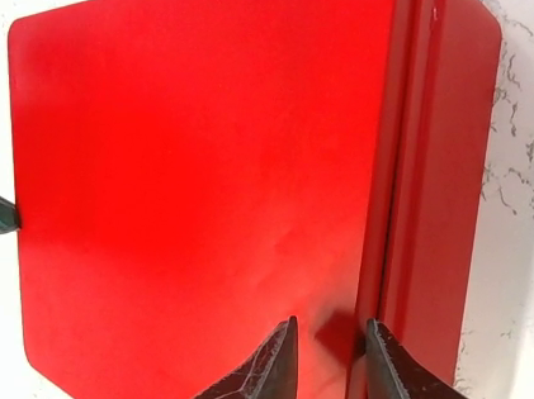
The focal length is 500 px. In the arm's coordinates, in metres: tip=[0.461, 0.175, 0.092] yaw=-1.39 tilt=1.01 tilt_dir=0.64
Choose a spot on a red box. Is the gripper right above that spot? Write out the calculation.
Red box: pixel (250, 137)
Going straight down, the gripper lands at: (338, 333)
Error right in the image ≈ -0.033 m
Error up in the image ≈ 0.064 m
Image right, in the arm's axes = (cos(yaw), sin(yaw)) = (cos(-1.39), sin(-1.39)) = (0.180, -0.984)
Image up, in the arm's axes = (-sin(yaw), cos(yaw)) = (0.984, 0.180)
Move = error right × image right + error up × image up = -0.033 × (0.180, -0.984) + 0.064 × (0.984, 0.180) = (0.057, 0.044) m
Target = tip + move = (0.461, 0.175) + (0.057, 0.044) = (0.518, 0.219) m
Length of the move = √(0.057² + 0.044²) = 0.072 m
Lined up (within 0.02 m)? 0.072 ≥ 0.02, so no
